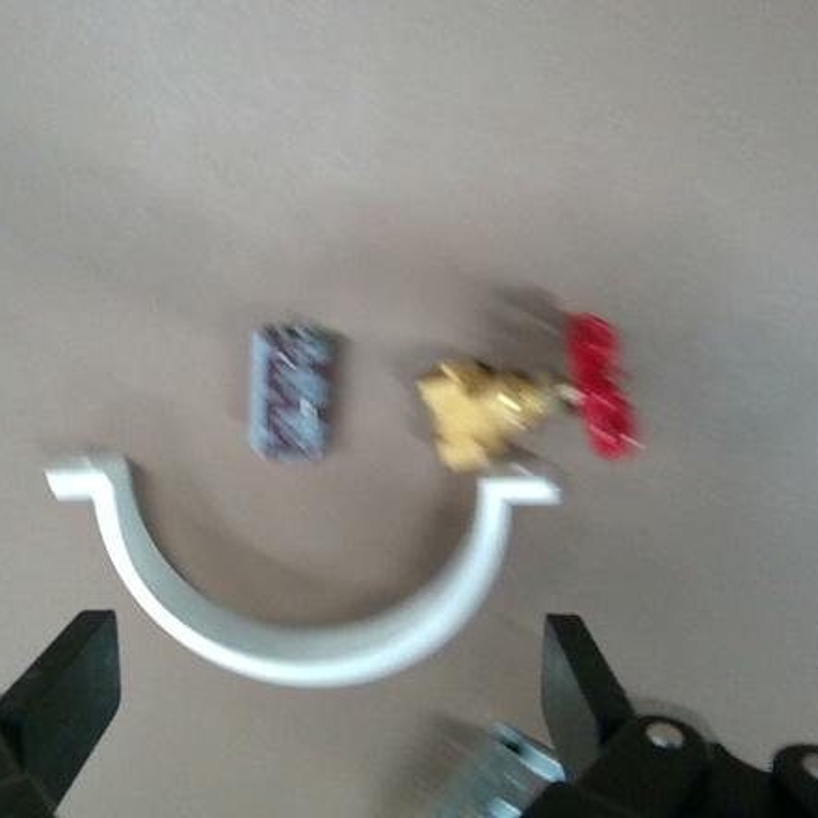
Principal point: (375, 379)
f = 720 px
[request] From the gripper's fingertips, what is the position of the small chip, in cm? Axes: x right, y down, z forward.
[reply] (-1.9, -5.8, 10.1)
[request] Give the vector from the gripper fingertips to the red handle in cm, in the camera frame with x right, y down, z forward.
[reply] (8.6, -6.0, 7.7)
